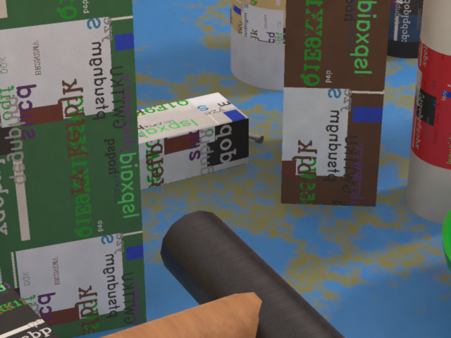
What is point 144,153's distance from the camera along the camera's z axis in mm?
742

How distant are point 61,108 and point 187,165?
0.223 meters

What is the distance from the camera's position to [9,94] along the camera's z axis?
0.537m

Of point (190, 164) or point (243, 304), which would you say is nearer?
point (243, 304)

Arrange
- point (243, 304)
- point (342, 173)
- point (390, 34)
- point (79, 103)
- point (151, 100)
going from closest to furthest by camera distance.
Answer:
1. point (243, 304)
2. point (79, 103)
3. point (342, 173)
4. point (151, 100)
5. point (390, 34)

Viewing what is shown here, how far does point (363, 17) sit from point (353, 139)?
0.082m

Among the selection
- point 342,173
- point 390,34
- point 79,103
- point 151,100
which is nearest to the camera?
point 79,103

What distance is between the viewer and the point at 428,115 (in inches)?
27.22

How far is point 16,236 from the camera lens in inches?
22.60

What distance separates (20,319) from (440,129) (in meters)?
0.365

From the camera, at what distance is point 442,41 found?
663mm

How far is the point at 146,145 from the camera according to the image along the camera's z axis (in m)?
0.740

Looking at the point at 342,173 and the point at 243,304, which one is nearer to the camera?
the point at 243,304

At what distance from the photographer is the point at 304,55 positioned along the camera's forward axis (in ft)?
2.254

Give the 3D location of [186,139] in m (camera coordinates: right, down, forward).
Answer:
(-0.026, -0.020, 0.753)

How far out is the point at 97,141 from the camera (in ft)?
1.849

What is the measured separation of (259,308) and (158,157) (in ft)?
1.302

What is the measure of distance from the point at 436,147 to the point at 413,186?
0.040 meters

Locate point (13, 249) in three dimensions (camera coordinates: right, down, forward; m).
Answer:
(-0.108, 0.041, 0.577)

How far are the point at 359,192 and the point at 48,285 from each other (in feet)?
0.758

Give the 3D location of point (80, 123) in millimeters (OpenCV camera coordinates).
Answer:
(-71, -22, 556)

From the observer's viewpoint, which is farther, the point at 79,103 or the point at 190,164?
the point at 190,164

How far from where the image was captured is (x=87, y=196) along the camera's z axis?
1.892ft
